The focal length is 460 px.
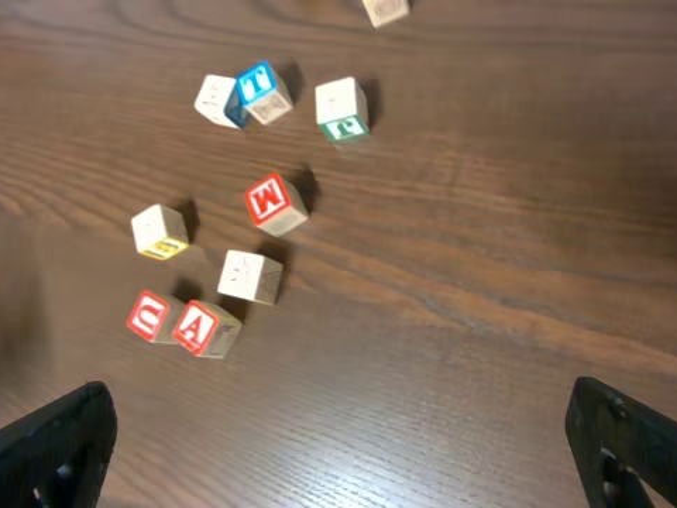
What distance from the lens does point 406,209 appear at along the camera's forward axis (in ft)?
1.021

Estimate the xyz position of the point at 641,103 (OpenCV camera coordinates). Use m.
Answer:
(0.180, -0.090, 0.273)

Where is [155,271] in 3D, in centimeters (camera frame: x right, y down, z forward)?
(-15.3, 1.5, 37.9)

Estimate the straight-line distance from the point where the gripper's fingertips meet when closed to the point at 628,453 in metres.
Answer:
0.054

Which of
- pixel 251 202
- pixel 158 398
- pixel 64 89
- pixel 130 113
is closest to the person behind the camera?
pixel 251 202

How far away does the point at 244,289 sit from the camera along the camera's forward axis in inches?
12.15

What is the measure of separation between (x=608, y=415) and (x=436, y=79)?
28.7 centimetres

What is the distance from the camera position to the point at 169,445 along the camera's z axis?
0.337 metres

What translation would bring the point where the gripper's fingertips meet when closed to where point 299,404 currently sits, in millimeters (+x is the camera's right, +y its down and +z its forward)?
(-24, 66, 212)

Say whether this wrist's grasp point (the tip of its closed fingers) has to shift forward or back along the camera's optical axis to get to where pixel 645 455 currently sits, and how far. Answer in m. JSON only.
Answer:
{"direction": "back", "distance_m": 0.021}

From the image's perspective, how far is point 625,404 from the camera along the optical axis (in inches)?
3.21

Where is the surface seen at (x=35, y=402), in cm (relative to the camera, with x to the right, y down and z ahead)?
(-26.7, 13.1, 39.6)

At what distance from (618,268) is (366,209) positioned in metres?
0.157

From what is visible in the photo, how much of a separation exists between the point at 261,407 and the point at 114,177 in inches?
10.25

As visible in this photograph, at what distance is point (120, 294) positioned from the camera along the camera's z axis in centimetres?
38.9

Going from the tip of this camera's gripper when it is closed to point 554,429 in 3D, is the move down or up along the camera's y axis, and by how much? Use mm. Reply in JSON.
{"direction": "down", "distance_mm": 61}

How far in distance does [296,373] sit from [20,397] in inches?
10.95

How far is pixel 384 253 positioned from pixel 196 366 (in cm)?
16.6

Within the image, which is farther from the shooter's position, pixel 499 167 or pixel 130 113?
pixel 130 113

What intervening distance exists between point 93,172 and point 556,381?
42.8cm

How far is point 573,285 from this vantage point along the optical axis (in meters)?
0.263

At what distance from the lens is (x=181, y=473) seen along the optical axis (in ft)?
1.074

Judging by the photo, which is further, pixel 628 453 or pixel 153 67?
pixel 153 67

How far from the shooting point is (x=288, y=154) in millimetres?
358

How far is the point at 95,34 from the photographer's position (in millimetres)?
489

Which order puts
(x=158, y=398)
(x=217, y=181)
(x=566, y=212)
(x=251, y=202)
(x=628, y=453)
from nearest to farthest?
(x=628, y=453) < (x=566, y=212) < (x=251, y=202) < (x=158, y=398) < (x=217, y=181)

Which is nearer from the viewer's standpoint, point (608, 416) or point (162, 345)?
point (608, 416)
